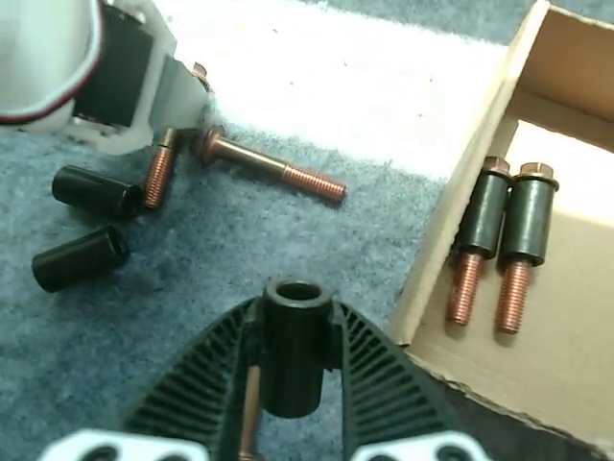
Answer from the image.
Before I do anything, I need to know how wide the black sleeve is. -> 0.8 in
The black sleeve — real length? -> 1.4 in
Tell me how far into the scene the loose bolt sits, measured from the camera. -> 7.9 in
